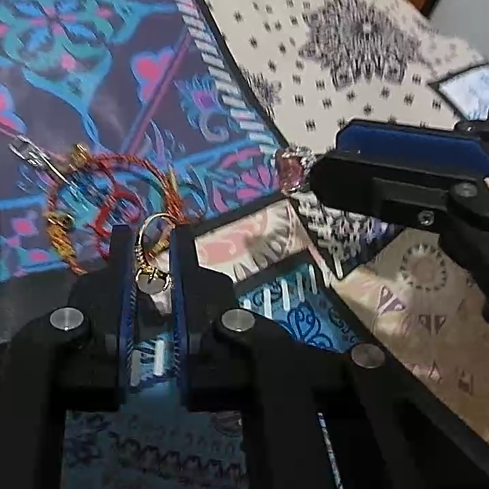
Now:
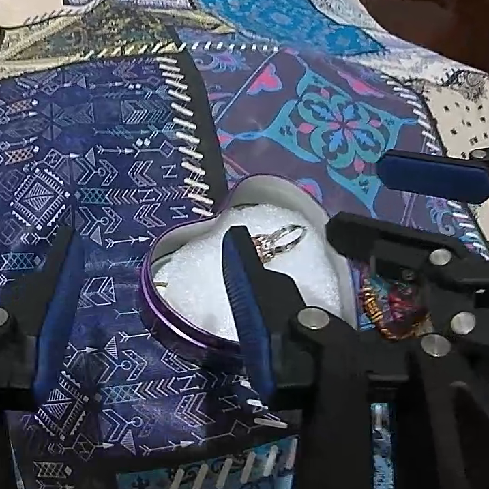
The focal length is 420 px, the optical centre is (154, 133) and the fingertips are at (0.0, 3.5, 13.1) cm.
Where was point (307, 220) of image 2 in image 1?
out of view
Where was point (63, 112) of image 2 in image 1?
out of view
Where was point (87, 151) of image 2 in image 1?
out of view
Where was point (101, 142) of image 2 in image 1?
out of view
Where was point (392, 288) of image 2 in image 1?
[103, 212]
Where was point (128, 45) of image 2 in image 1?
out of view
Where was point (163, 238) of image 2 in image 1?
out of view
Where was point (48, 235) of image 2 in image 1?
out of view
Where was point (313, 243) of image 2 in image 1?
out of view
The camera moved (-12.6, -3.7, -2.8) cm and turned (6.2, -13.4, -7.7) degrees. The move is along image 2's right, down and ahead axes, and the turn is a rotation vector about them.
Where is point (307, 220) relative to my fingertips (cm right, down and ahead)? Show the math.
In image 1: out of view, so can't triangulate
Estimated depth ≈ 19.9 cm
Right of the camera ≈ 7.7 cm
Down from the camera ≈ 4.4 cm
From the fingertips = (right, down, depth) - fingertips = (7.7, 4.4, 19.9) - (0.0, 3.5, 13.1) = (7.7, 0.9, 6.8) cm
Between the fingers? no
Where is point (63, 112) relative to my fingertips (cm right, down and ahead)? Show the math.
In image 1: out of view, so can't triangulate
Estimated depth ≈ 25.0 cm
Right of the camera = (x - centre x) * depth / focal length = (63 - 154) * 25.0 / 420 = -5.4 cm
Down from the camera = (y - centre y) * depth / focal length = (112 - 133) * 25.0 / 420 = -1.2 cm
From the fingertips = (right, down, depth) - fingertips = (-5.4, -1.2, 25.0) - (0.0, 3.5, 13.1) = (-5.4, -4.7, 11.9) cm
Between the fingers? no
